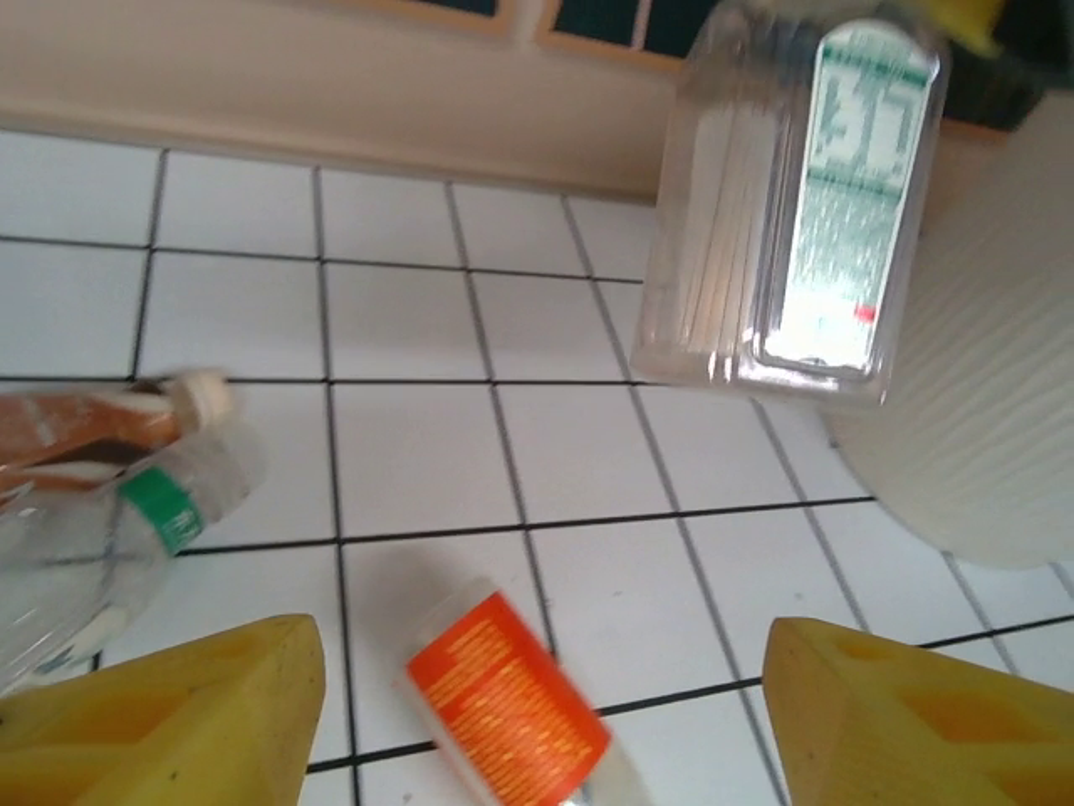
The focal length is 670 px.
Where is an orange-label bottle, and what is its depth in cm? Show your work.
Position in the image: (512, 712)
Opposite edges: (460, 749), (560, 672)
Size in the image = √((560 - 460)² + (749 - 672)²) = 126 px
Real size ≈ 4.7 cm
Distance from the camera = focal length × real size / size in the image = 670 × 4.7 / 126 = 25.0 cm
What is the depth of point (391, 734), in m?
0.288
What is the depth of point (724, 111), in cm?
16.4
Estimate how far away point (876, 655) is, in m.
0.076
